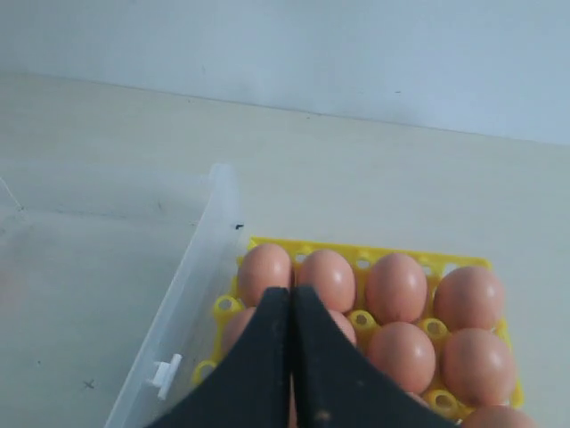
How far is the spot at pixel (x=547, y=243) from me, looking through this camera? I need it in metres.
About 0.401 metres.

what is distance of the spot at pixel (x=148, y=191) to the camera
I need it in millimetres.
Looks like 407 millimetres.

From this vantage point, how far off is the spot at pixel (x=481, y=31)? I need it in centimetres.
43.0 centimetres from the camera.

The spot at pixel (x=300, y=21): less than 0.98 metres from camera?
yes

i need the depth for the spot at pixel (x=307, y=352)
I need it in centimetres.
Somewhere near 8.3 centimetres.

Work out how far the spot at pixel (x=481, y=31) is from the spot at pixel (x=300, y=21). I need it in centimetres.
Approximately 18.2 centimetres.

